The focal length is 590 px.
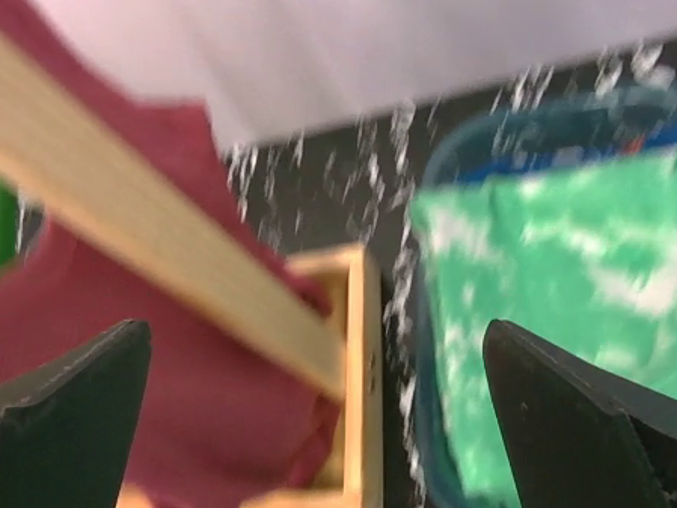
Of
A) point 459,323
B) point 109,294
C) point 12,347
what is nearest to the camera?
point 12,347

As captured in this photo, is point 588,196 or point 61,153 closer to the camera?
point 61,153

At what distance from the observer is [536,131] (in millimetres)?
559

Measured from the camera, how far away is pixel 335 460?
1.706ft

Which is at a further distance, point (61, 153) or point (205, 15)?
point (205, 15)

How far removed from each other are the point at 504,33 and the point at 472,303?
323 mm

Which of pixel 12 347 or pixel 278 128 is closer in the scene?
pixel 12 347

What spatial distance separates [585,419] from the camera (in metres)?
0.093

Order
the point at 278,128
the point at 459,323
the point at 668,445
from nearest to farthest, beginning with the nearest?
the point at 668,445, the point at 459,323, the point at 278,128

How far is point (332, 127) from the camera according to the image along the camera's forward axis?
73.1cm

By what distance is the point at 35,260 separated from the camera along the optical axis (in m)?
0.258

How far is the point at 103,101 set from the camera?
15.15 inches

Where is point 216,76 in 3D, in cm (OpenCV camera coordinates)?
(-13.8, -20.1, 66.4)

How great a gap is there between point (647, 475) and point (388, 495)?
0.465 meters

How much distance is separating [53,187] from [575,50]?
0.565 meters

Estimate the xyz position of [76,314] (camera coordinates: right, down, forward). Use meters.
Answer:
(-0.124, 0.028, 0.274)

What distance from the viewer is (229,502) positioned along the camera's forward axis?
33.6 centimetres

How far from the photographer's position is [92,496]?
111 millimetres

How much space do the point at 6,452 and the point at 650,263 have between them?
1.390 feet

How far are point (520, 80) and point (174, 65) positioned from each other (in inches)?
15.12

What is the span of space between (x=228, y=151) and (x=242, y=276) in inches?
17.71

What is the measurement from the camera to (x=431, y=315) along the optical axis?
47.1cm

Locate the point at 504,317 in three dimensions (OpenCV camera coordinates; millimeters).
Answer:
(122, 47, 440)
